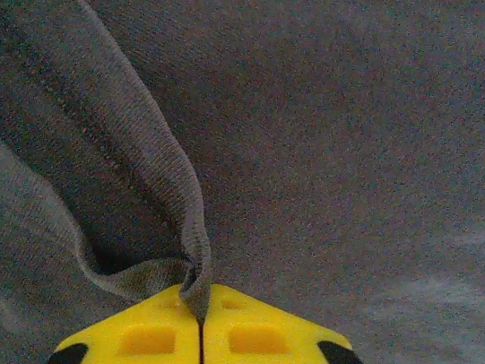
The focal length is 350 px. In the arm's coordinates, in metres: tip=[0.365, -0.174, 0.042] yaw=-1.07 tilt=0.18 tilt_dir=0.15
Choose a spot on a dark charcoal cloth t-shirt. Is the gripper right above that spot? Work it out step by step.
Dark charcoal cloth t-shirt: pixel (320, 117)
Going straight down, the gripper lands at: (196, 265)
Error right in the picture ≈ 0.035 m
Error up in the picture ≈ 0.046 m
Picture right, in the arm's axes = (cos(yaw), sin(yaw)) = (cos(-1.07), sin(-1.07)) = (0.480, -0.877)
Picture up, in the arm's axes = (-sin(yaw), cos(yaw)) = (0.877, 0.480)
Move = error right · picture right + error up · picture up = 0.035 · (0.480, -0.877) + 0.046 · (0.877, 0.480) = (0.057, -0.009) m
New position = tip + move = (0.365, -0.174) + (0.057, -0.009) = (0.422, -0.183) m
Distance to move = √(0.057² + (-0.009)²) = 0.058 m
Lined up (within 0.02 m)? 0.058 ≥ 0.02, so no
